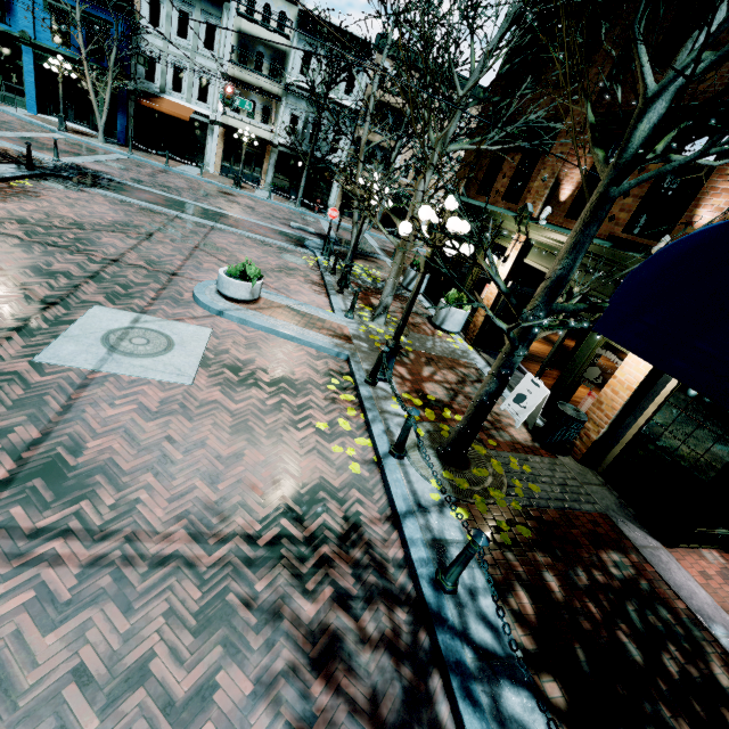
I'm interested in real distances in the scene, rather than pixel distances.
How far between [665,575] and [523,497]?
2.15 metres

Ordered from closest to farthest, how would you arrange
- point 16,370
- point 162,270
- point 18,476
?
1. point 18,476
2. point 16,370
3. point 162,270

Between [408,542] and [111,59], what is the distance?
29.5 m

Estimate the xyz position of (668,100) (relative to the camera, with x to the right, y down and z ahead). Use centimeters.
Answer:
(312, -271, 375)

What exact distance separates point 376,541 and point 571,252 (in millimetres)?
4156

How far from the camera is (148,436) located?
462 cm

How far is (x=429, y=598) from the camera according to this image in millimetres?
3818

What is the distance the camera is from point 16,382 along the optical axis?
469cm

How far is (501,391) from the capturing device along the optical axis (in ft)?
17.5

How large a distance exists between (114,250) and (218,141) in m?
21.6

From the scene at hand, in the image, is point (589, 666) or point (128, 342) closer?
point (589, 666)

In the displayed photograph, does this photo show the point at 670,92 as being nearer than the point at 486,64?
Yes

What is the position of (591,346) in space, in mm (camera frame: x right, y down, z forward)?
(4776, -371, 7660)

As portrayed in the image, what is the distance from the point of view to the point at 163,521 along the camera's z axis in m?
3.77

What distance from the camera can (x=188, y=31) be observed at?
23.3 metres

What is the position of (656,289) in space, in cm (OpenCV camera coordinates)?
(245, -63, 306)

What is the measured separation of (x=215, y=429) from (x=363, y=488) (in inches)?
87.5

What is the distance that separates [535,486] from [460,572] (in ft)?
9.62

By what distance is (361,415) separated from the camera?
21.5ft

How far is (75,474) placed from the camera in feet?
12.8

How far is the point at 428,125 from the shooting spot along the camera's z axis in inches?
329

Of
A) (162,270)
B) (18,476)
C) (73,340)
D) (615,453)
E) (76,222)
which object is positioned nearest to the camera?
(18,476)

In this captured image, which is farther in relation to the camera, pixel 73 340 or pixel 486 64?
pixel 486 64
